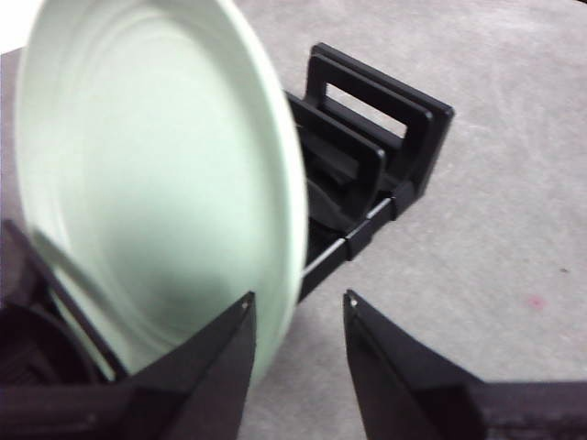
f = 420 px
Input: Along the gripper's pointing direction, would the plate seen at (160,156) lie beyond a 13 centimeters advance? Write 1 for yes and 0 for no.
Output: 0
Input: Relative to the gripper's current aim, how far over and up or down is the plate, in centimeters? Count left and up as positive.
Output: 6.1, 3.4
